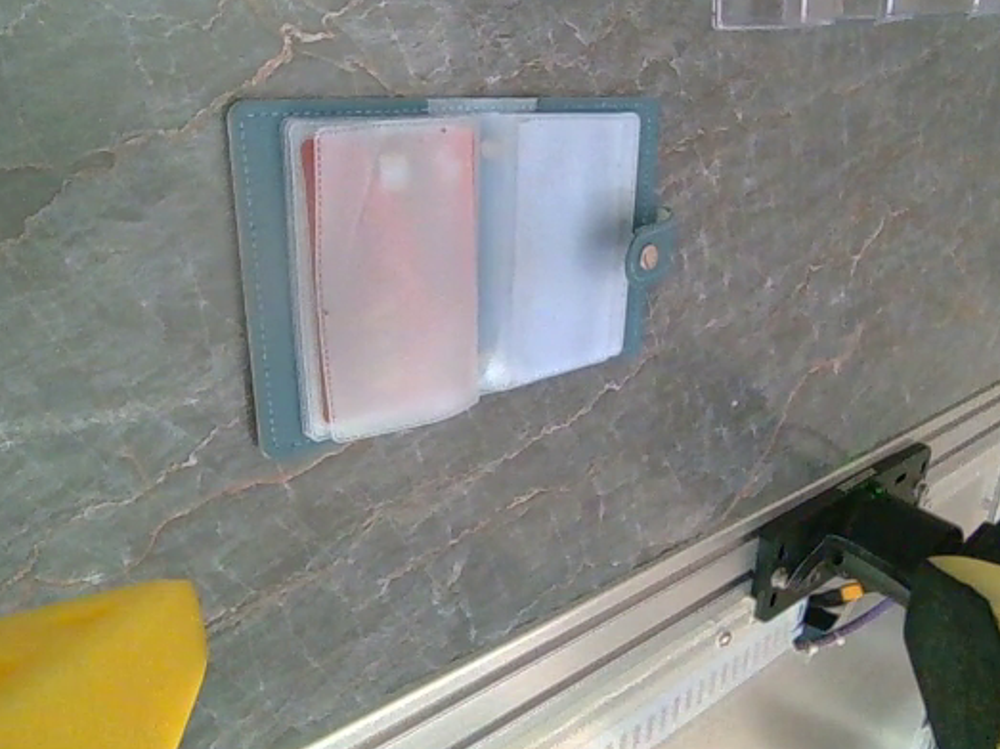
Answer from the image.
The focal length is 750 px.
I need to line up with the red card at pixel (394, 268). How far sideways, in centimeters? Use a full sentence. The arm's lateral step to align the jaws with the red card at pixel (394, 268) is 4.7 cm left.
If the gripper moves 9.2 cm in the direction it points, is it still short of the red card at pixel (394, 268), or not? Write 1 for yes and 0 for no. 1
